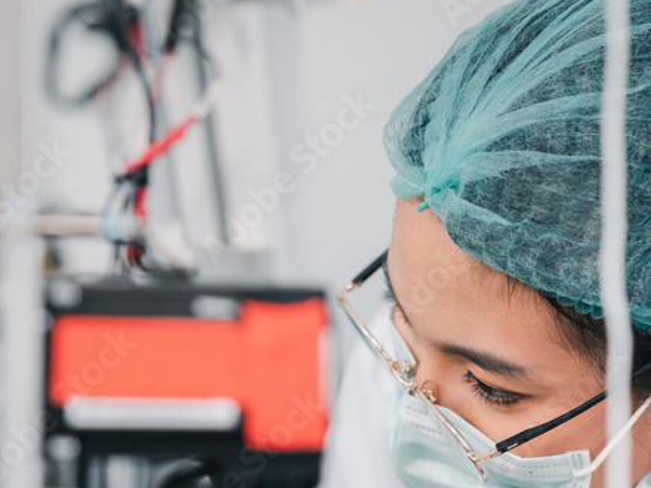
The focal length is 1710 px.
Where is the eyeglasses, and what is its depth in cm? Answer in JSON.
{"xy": [428, 397], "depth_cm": 80.8}
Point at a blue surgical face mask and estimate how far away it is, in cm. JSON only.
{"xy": [508, 479], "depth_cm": 82.1}
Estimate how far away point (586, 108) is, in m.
0.72
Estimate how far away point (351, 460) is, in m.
1.10
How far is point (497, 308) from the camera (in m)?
0.76
